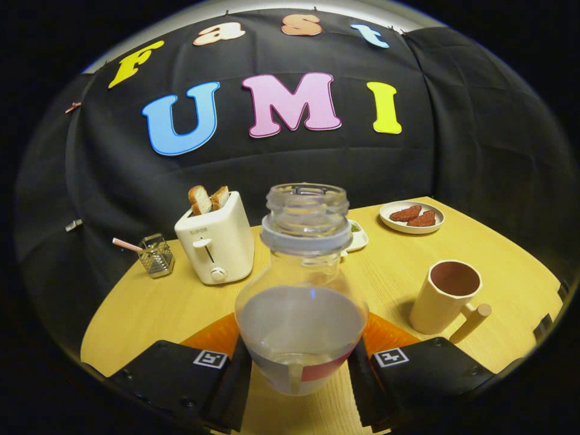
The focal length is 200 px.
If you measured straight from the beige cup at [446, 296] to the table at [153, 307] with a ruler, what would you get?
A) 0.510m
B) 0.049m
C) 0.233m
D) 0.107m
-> A
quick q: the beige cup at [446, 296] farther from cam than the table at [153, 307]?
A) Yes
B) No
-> B
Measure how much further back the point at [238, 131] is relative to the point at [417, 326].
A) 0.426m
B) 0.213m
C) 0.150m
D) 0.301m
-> A
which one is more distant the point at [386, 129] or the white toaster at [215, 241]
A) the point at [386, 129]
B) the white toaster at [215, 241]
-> A
